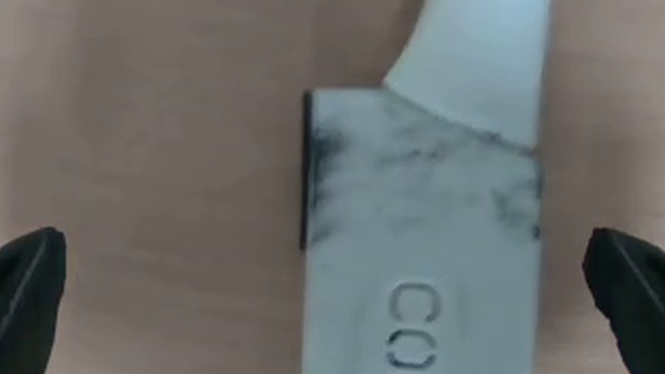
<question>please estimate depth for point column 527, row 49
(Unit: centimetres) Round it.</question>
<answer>14 centimetres</answer>
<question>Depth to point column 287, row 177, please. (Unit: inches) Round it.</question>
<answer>6 inches</answer>
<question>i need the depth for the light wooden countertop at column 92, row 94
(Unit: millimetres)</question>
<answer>145 millimetres</answer>
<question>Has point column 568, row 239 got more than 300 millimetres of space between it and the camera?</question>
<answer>No</answer>
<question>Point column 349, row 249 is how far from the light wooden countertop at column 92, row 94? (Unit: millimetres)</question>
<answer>64 millimetres</answer>
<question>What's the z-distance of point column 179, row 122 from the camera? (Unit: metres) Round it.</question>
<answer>0.15 metres</answer>
